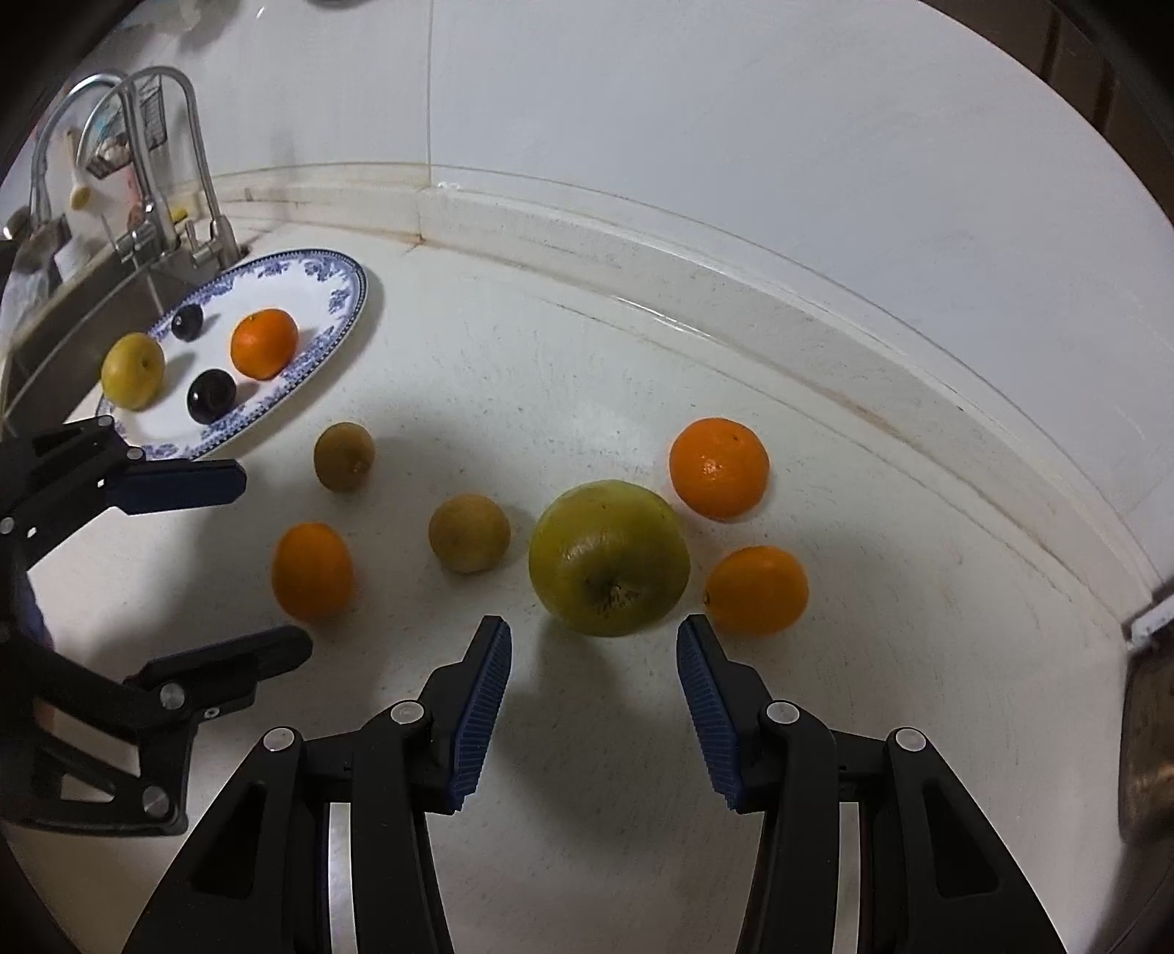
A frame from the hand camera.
* **depth at the orange @ (719, 465) (centimeters):** 16.0
* **the small dark fruit @ (213, 392) camera range (centimeters):** 16.2
* **estimated width of the orange @ (719, 465) (centimeters):** 3.9
* **the large green fruit @ (609, 555) physical width (centimeters):** 4.5
* **lens-to-large green fruit @ (609, 555) distance (centimeters):** 12.1
* **the plate @ (320, 286) distance from lens (centimeters):** 23.5
